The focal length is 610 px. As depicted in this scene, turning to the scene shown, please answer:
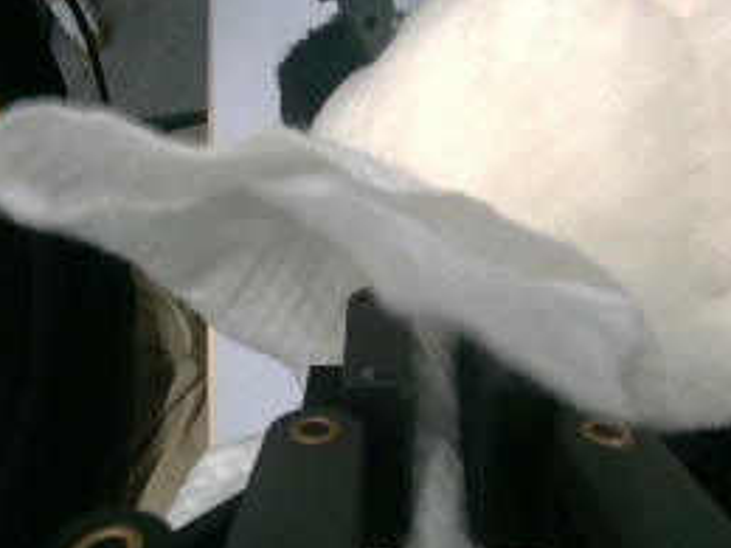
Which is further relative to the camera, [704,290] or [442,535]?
[704,290]

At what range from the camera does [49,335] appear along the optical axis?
0.311 metres

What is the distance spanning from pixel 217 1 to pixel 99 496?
27.2 centimetres

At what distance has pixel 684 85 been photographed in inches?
4.62

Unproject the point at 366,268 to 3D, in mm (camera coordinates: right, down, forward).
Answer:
(0, -1, 109)

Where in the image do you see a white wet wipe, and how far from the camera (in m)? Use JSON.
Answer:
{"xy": [330, 257], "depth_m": 0.114}

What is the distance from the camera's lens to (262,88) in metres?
0.298

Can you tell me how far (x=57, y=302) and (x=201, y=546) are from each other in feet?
0.982

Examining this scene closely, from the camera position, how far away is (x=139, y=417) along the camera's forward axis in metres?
0.356

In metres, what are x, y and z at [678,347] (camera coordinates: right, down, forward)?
(0.050, 0.012, 0.097)

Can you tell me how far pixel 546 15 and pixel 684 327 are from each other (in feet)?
0.223

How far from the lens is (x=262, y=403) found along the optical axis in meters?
0.235

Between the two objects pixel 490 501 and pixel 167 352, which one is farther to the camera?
pixel 167 352

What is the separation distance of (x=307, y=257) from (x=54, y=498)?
264 millimetres

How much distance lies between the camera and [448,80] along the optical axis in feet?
0.427

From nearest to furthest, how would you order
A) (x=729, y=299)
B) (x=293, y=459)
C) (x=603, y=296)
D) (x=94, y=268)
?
(x=293, y=459) → (x=603, y=296) → (x=729, y=299) → (x=94, y=268)

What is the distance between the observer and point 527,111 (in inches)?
4.91

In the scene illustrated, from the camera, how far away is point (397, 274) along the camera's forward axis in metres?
0.102
